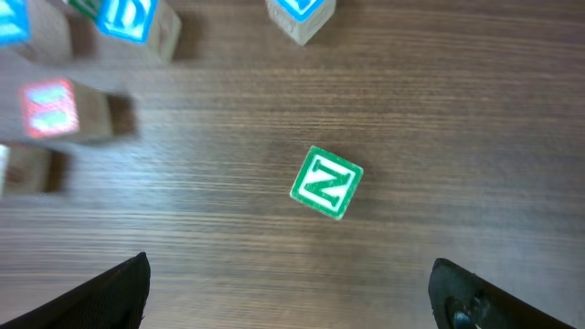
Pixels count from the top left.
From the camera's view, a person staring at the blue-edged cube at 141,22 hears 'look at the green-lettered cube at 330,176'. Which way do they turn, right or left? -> right
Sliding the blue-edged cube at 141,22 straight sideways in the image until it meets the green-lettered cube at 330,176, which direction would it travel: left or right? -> right
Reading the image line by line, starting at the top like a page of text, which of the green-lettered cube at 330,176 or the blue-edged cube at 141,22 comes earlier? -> the blue-edged cube
